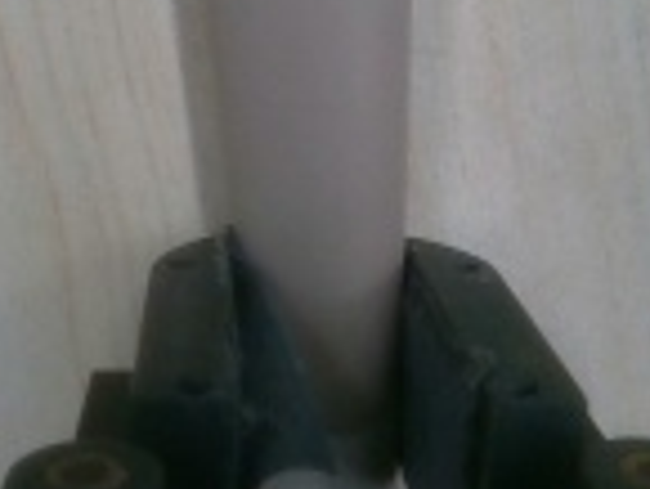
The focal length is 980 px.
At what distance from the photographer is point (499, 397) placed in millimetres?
75

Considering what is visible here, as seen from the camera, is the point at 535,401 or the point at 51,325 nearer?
the point at 535,401

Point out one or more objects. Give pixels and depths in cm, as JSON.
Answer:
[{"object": "handle", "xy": [307, 51], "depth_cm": 8.7}]

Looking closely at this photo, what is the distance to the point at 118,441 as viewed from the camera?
2.85 inches

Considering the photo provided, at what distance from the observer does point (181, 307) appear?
0.279 feet

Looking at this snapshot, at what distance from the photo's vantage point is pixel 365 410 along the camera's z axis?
97 millimetres

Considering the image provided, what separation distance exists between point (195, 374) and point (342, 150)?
0.086 ft

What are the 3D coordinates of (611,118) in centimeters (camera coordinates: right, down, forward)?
(3.6, -1.6, 12.7)

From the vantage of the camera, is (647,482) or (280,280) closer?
(647,482)

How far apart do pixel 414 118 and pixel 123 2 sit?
0.038 meters

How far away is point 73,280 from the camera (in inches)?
4.61

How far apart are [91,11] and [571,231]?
0.066 m

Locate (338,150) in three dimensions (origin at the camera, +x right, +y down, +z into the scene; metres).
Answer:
(0.001, -0.009, 0.089)

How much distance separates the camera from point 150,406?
0.239ft

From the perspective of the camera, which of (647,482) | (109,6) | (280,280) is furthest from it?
(109,6)

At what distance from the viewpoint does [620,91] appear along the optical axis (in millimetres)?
126

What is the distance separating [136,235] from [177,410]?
0.049 m

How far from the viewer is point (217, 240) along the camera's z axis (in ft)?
0.350
